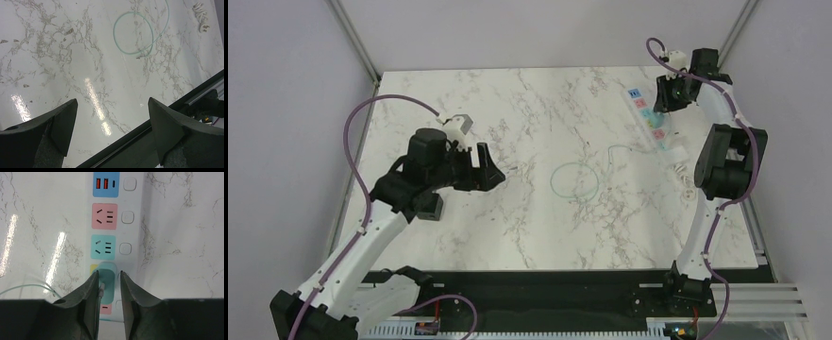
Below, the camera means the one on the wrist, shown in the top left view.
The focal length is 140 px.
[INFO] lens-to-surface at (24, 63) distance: 27.7 cm
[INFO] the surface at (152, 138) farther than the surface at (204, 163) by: 35.9 cm
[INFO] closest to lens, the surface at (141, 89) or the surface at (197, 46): the surface at (141, 89)
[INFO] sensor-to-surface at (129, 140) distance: 39.3 cm
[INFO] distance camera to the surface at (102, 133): 35.1 cm
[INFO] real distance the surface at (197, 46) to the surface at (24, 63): 56.7 cm
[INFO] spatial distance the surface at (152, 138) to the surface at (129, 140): 7.7 cm
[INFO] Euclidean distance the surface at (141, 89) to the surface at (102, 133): 16.9 cm
